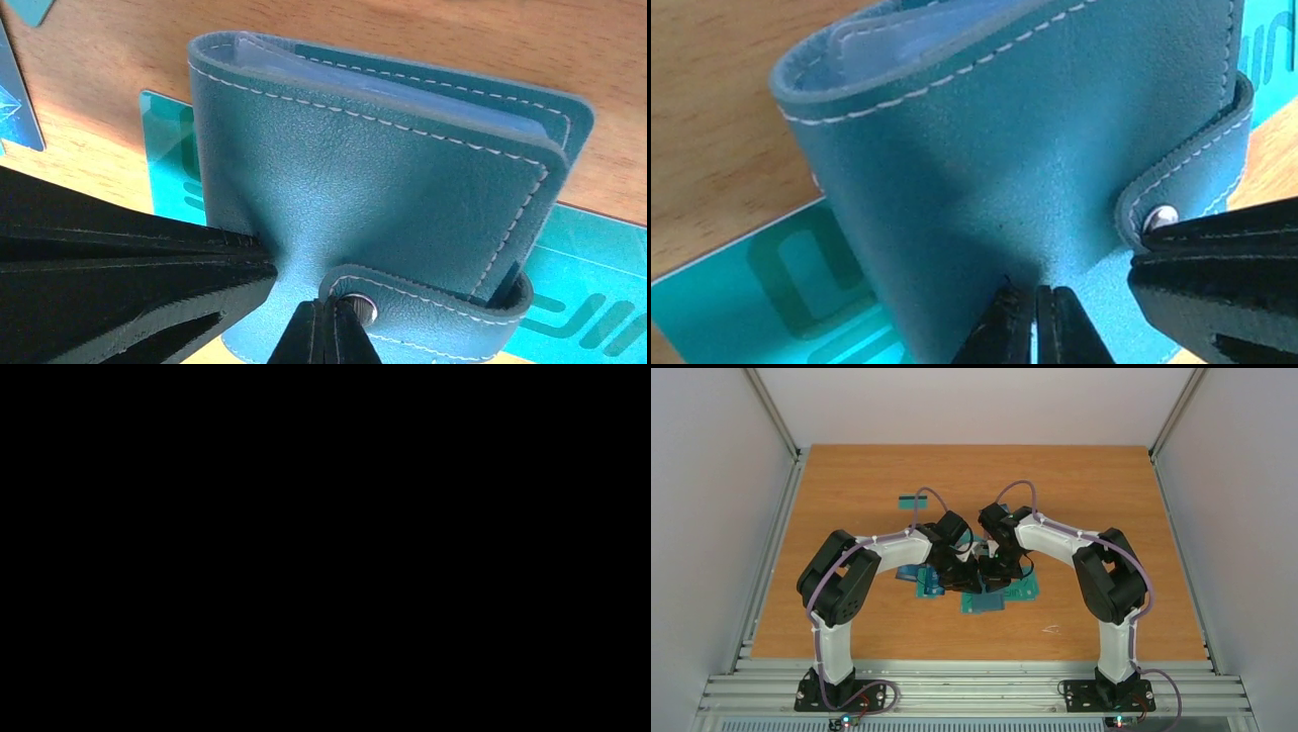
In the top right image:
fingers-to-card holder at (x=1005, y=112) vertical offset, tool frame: 4.2 centimetres up
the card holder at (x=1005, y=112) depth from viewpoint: 7.2 centimetres
